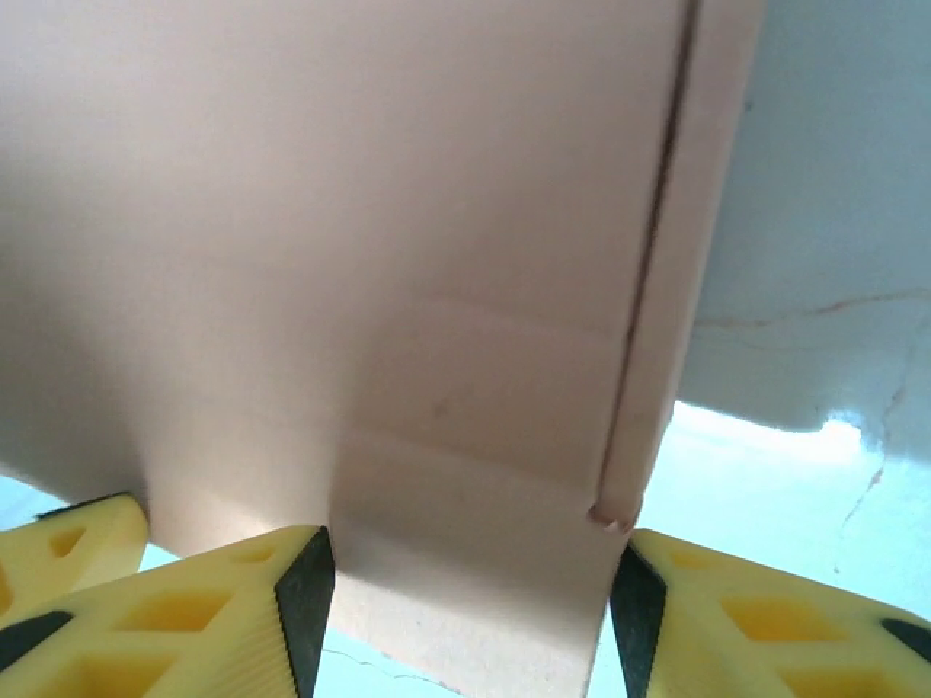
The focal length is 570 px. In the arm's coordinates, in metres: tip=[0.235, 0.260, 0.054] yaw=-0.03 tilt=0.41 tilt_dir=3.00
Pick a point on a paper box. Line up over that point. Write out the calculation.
Paper box: at (364, 262)
Where the gripper would land: (470, 553)
Gap right in the image ≈ -0.017 m
Gap up in the image ≈ 0.047 m
Image right, in the arm's axes = (cos(yaw), sin(yaw)) = (cos(-0.03), sin(-0.03)) = (1.000, -0.030)
Image up, in the arm's axes = (-sin(yaw), cos(yaw)) = (0.030, 1.000)
Move = gap right × image right + gap up × image up = -0.017 × (1.000, -0.030) + 0.047 × (0.030, 1.000) = (-0.016, 0.048) m
Goal = tip + move = (0.235, 0.260) + (-0.016, 0.048) = (0.219, 0.308) m
Distance to move = √((-0.016)² + 0.048²) = 0.051 m
Lined up to begin with (within 0.02 m)? 0.051 ≥ 0.02, so no
